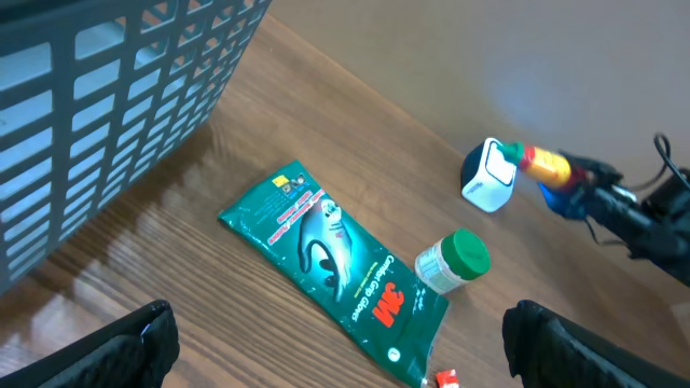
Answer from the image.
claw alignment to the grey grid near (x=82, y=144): left 15.8 centimetres, up 0.8 centimetres
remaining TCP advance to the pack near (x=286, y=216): 28.8 centimetres
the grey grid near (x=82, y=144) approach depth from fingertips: 12.8 centimetres
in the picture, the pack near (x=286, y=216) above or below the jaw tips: above
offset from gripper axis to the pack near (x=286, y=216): left 7.1 centimetres, down 13.2 centimetres
